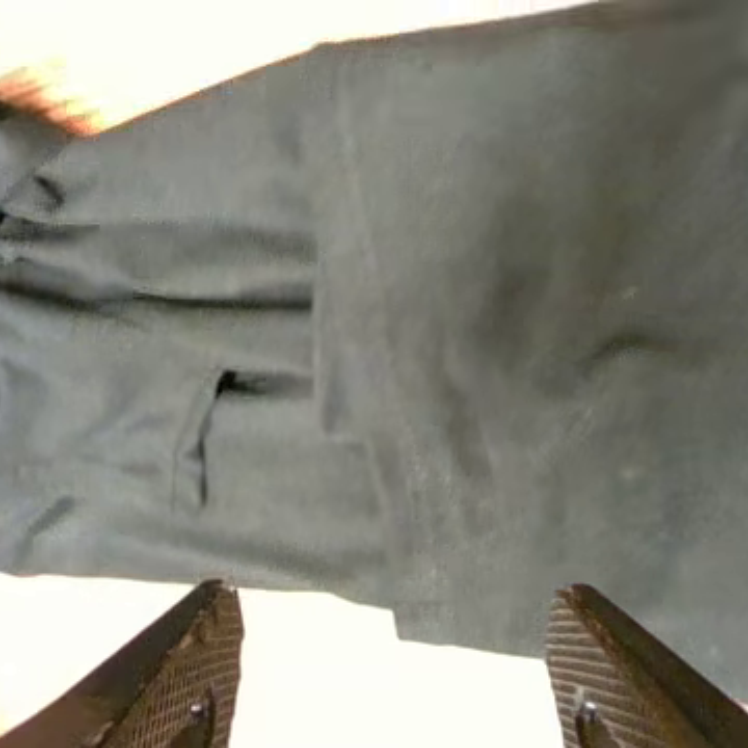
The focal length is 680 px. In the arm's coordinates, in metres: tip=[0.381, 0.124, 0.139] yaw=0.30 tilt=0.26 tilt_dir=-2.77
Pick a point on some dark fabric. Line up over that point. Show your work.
Dark fabric: pixel (406, 333)
Spot straight below the gripper: (508, 292)
Gap right in the image ~ -0.034 m
Gap up in the image ~ -0.019 m
Image right, in the arm's axes = (cos(yaw), sin(yaw)) = (cos(0.30), sin(0.30)) = (0.955, 0.296)
Image up, in the arm's axes = (-sin(yaw), cos(yaw)) = (-0.296, 0.955)
Move = gap right * image right + gap up * image up = -0.034 * (0.955, 0.296) + (-0.019) * (-0.296, 0.955) = (-0.027, -0.028) m
New position = tip + move = (0.381, 0.124) + (-0.027, -0.028) = (0.354, 0.096) m
Distance to move = sqrt((-0.027)**2 + (-0.028)**2) = 0.039 m
Lined up already (within 0.02 m)? 0.039 >= 0.02, so no
